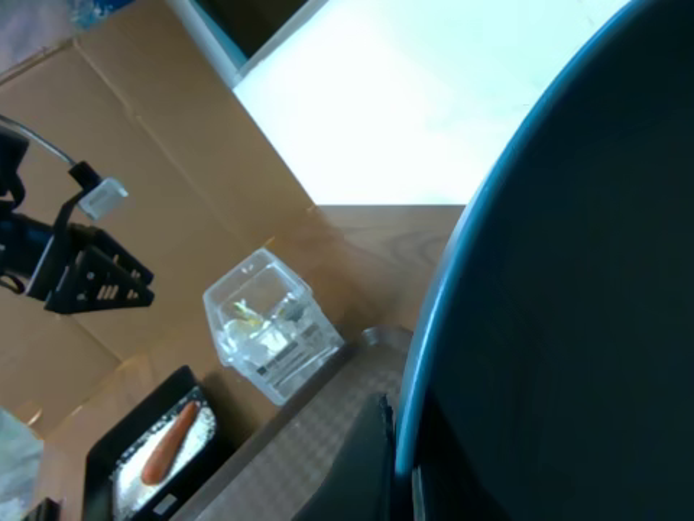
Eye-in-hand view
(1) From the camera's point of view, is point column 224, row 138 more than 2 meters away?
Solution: no
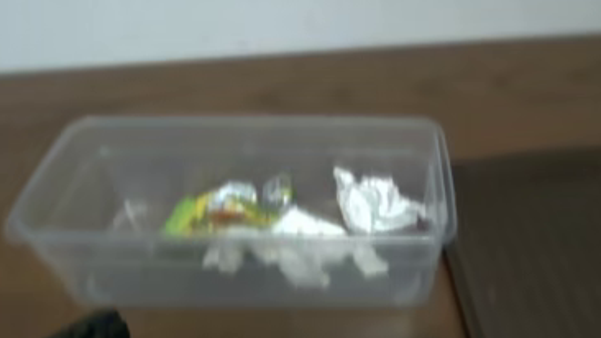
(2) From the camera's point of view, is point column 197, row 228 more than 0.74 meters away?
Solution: no
